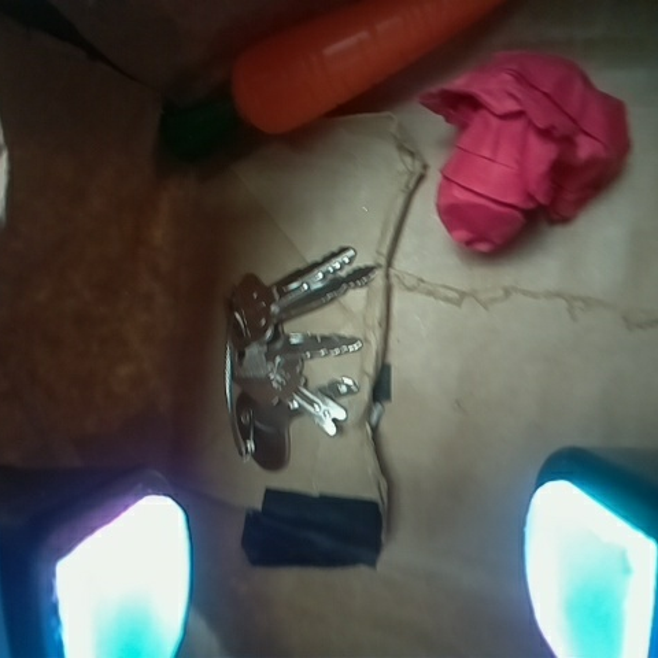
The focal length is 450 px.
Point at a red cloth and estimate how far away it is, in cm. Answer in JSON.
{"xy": [543, 140], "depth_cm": 11.0}
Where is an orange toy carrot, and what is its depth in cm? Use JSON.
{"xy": [313, 67], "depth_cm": 14.1}
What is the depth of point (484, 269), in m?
0.153
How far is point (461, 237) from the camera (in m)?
0.134
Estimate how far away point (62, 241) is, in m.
0.147
